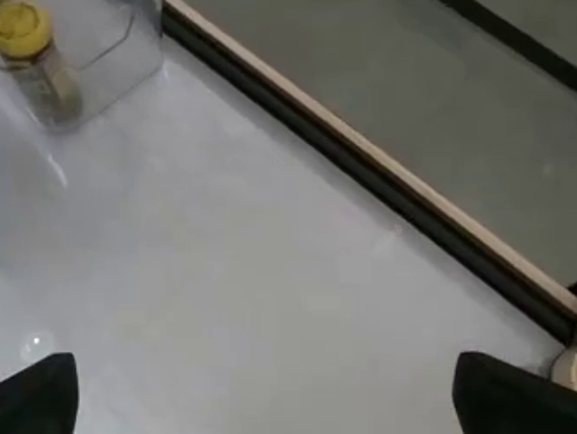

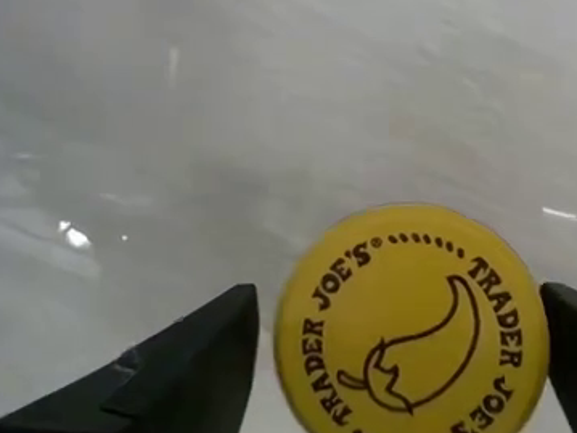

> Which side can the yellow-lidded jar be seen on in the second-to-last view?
left
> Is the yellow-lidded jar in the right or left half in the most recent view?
right
